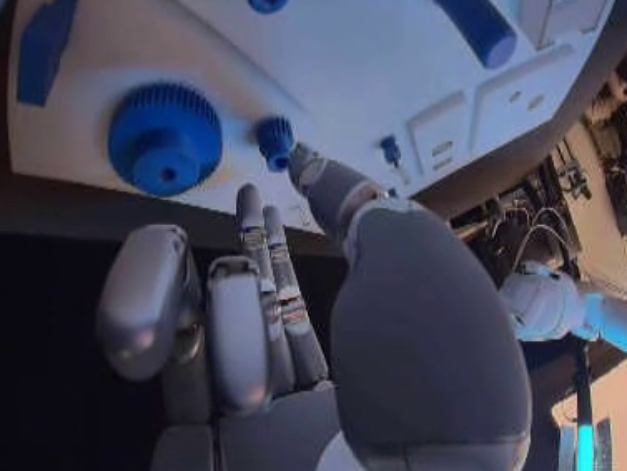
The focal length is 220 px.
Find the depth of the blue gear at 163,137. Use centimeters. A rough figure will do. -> about 8 centimeters
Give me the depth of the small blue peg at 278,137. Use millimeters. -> about 120 millimeters
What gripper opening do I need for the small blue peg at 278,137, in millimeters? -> about 21 millimeters
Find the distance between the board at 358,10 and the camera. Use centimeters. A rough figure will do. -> about 7 centimeters
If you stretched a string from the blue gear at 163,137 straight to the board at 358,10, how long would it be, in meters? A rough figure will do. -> about 0.10 meters
